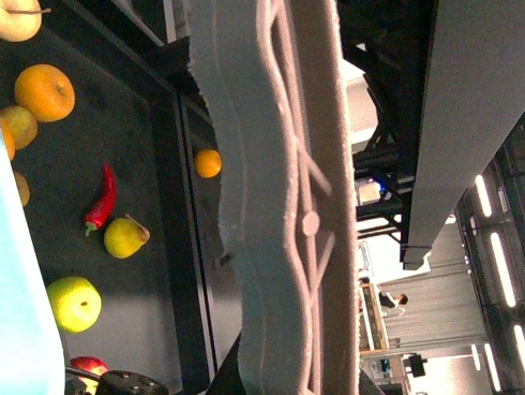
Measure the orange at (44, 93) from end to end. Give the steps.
True span ~ 7.6 cm
Edge pixels: (30, 111), (62, 72)
Span in pixels = sqrt((62 - 30)**2 + (111 - 72)**2) = 50 px
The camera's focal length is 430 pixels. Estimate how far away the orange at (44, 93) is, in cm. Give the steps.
Distance from the camera = focal length * true span / span in pixels = 430 * 7.6 / 50 = 65.4 cm
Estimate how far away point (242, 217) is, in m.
0.065
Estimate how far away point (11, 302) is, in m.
0.218
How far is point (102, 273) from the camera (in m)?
0.732
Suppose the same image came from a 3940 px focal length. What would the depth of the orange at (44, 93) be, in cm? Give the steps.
Distance from the camera = focal length * true span / span in pixels = 3940 * 7.6 / 50 = 598.9 cm
